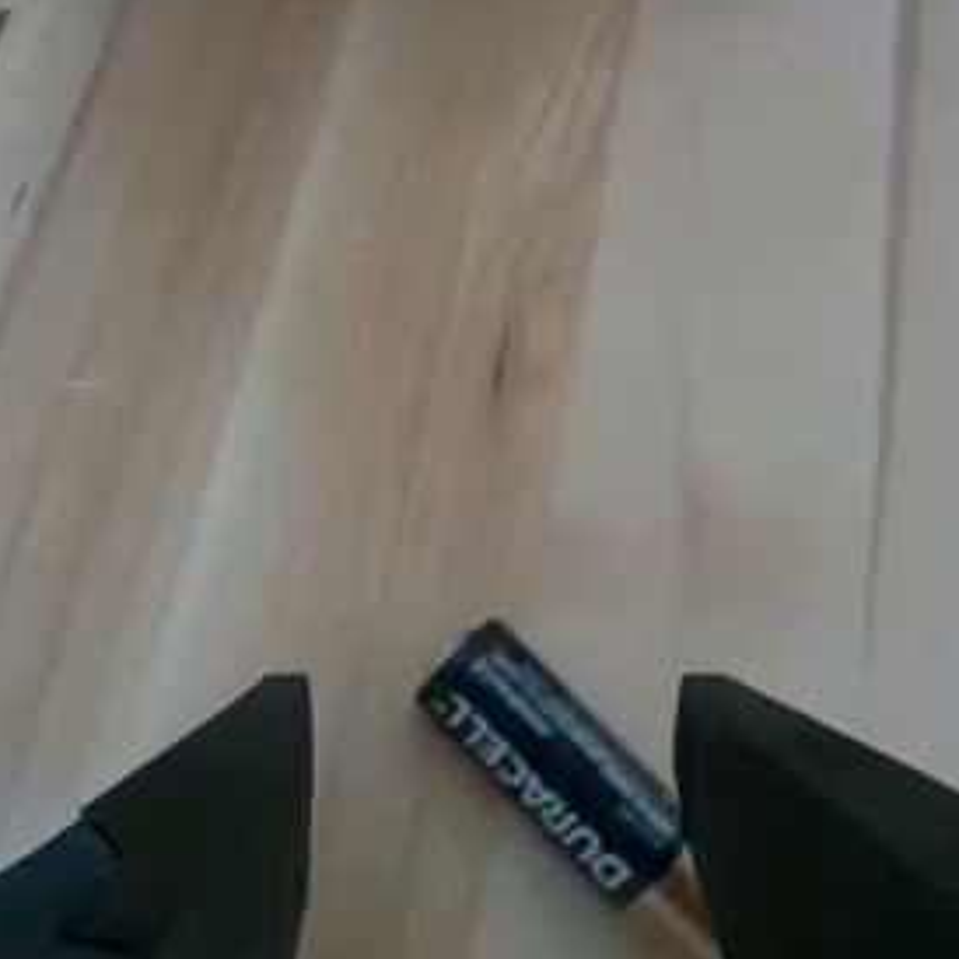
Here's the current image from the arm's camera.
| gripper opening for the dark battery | 12mm |
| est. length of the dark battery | 33mm |
